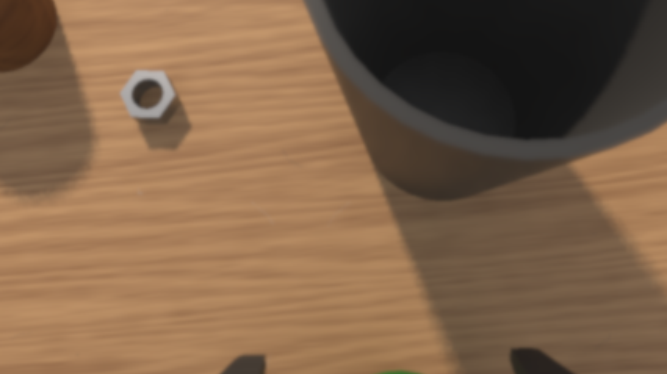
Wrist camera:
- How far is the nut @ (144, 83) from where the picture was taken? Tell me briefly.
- Approximately 21.0 centimetres.
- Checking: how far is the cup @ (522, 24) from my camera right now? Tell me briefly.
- I'd estimate 17.7 centimetres.
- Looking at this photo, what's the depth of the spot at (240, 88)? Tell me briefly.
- That's 21.4 centimetres.
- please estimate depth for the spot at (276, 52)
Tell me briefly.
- 21.6 centimetres from the camera.
